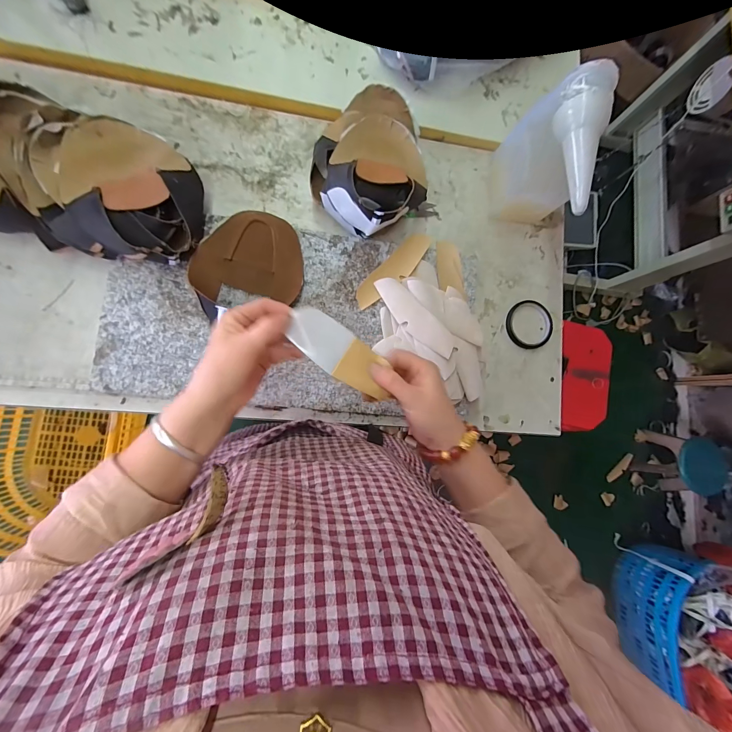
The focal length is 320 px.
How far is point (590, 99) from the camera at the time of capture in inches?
17.17

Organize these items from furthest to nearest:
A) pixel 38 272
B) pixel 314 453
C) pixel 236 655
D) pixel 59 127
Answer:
pixel 38 272 > pixel 59 127 > pixel 314 453 > pixel 236 655

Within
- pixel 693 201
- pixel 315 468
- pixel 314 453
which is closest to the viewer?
pixel 315 468

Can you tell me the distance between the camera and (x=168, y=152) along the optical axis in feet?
1.57

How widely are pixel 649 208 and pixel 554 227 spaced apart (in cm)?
110.1

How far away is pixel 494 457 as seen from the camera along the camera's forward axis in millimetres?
1307

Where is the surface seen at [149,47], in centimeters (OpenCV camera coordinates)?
(-36.2, -53.2, 53.4)

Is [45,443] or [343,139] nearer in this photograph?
[343,139]

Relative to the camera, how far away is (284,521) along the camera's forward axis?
0.18m

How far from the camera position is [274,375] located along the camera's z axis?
0.51 m

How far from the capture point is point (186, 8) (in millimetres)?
552

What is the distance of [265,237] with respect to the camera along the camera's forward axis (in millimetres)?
513

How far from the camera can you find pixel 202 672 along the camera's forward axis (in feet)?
0.41

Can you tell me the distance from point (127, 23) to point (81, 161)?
29.6 cm

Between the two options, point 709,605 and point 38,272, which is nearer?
point 38,272

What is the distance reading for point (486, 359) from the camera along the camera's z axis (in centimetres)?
59.3

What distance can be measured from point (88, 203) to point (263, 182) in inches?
10.13

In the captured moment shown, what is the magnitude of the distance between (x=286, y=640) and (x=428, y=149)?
72.5 centimetres

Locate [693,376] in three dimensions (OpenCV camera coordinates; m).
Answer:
(1.458, 0.048, 1.423)

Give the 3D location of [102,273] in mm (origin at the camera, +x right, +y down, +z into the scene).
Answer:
(-406, -142, 493)

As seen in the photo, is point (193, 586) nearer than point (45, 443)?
Yes

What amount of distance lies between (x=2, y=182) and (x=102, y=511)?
483mm

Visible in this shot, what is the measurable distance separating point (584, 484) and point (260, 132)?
179.9 centimetres
